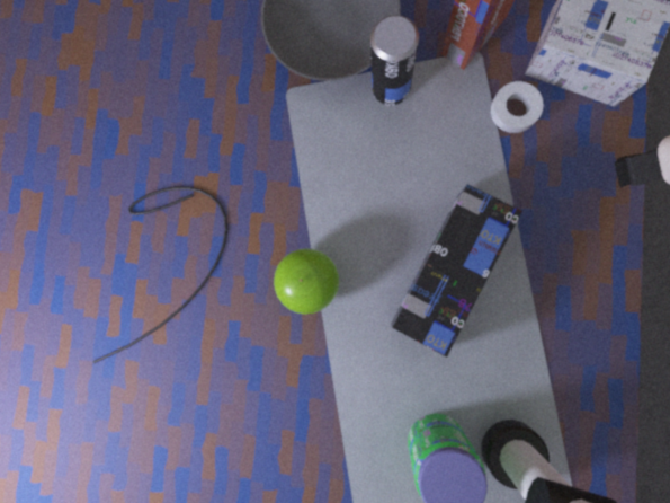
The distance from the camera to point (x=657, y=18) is 54.7 cm.
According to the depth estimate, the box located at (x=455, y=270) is 54.9 cm from the camera.
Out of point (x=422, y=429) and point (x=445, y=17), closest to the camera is point (x=422, y=429).
